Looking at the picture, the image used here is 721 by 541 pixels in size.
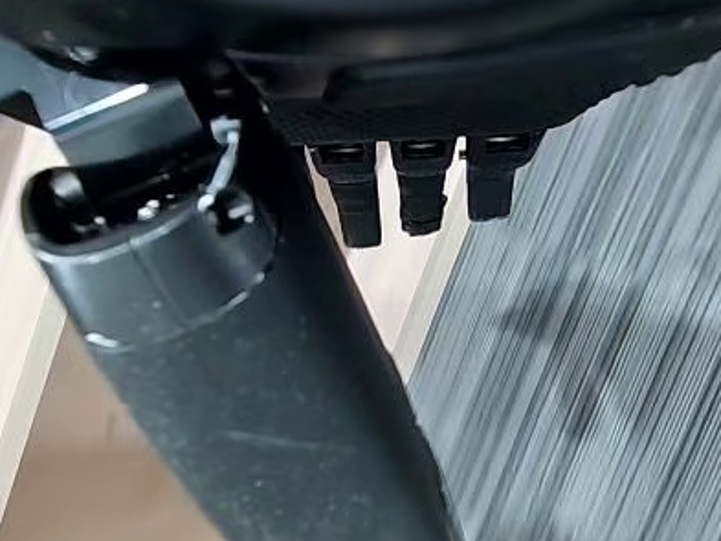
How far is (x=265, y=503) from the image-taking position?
80 millimetres

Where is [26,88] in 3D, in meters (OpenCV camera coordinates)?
(-0.038, -0.021, 0.063)

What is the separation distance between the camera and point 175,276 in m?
0.064

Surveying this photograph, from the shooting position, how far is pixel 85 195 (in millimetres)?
69

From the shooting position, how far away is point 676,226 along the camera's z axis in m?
0.560

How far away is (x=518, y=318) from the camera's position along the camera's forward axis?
24.65 inches

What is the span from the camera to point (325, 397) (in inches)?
3.01

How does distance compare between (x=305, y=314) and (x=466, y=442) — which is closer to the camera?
(x=305, y=314)

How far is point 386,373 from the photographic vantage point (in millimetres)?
87

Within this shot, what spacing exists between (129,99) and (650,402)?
0.605 metres

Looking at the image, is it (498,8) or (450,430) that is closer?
(498,8)

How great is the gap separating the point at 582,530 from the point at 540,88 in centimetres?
61.9

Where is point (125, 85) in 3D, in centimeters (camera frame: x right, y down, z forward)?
(-2.7, -2.1, 6.3)

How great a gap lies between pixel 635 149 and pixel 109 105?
0.623 meters

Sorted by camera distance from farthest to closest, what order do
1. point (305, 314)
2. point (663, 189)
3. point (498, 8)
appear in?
point (663, 189)
point (305, 314)
point (498, 8)

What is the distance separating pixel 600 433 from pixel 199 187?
0.601 metres

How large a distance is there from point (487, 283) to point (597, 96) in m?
0.591

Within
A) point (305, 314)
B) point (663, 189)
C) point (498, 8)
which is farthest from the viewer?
point (663, 189)

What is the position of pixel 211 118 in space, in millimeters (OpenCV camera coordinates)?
(-18, -18, 66)

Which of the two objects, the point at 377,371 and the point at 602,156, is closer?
the point at 377,371

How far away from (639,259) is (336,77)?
23.09 inches

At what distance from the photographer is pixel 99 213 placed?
0.069 m

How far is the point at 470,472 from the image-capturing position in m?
0.635
